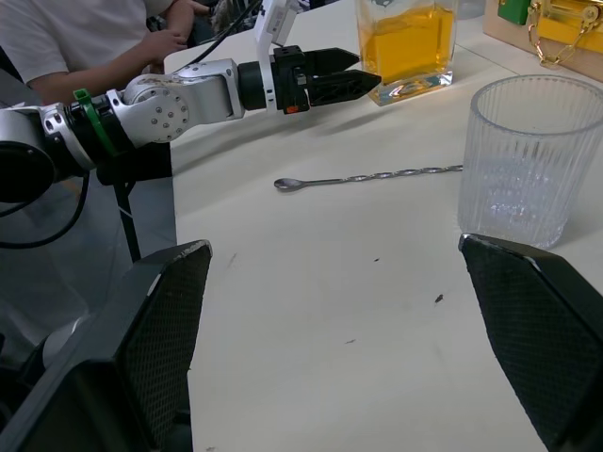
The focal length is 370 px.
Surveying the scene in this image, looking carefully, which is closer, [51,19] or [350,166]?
[350,166]

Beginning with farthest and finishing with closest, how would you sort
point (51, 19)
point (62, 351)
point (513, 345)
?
point (51, 19) > point (513, 345) > point (62, 351)

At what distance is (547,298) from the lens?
0.223 ft

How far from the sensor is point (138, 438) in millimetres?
64

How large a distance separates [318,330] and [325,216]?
10.5 centimetres

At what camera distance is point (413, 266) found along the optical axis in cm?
25.6

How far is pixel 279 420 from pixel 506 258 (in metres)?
0.165

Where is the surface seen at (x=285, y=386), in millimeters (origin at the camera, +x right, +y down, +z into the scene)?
(-8, 94, 213)

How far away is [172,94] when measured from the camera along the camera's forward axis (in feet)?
1.157

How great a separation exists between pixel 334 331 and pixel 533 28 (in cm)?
40.5

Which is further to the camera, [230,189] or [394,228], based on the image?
[230,189]

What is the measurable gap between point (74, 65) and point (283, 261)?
956 millimetres

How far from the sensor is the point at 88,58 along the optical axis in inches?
36.53

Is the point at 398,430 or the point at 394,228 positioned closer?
the point at 398,430

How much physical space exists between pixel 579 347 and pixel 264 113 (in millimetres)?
432

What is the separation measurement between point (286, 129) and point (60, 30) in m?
0.807

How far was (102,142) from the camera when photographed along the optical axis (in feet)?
1.159

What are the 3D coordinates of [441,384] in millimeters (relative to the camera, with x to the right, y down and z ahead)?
(76, 87, 198)

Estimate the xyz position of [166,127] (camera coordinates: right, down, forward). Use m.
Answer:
(-0.134, -0.096, 0.369)

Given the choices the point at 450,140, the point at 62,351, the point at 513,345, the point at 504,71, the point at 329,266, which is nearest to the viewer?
the point at 62,351

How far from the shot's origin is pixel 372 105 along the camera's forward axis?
42.0cm

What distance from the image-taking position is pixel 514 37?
437mm

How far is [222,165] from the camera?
15.34 inches
